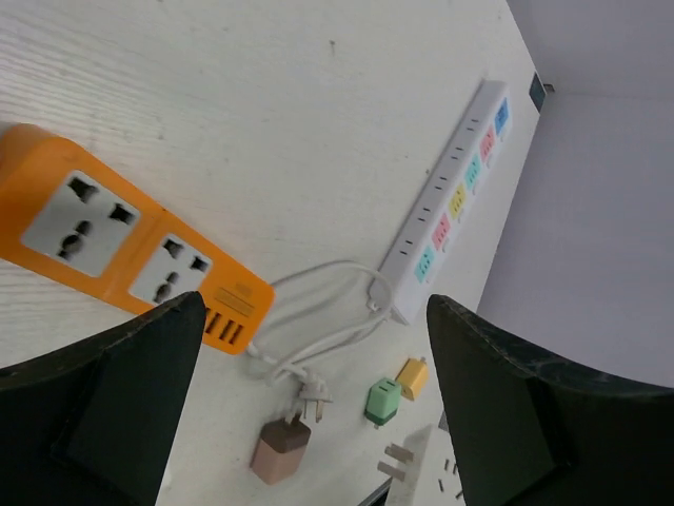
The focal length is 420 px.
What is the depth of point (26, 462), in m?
0.066
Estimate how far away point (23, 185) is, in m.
0.142
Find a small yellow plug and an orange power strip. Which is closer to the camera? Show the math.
Small yellow plug: pixel (411, 374), depth ≈ 56.8 cm
Orange power strip: pixel (116, 237), depth ≈ 17.4 cm
Comparison: 17.4 < 56.8
Answer: orange power strip
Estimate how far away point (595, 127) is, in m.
0.736
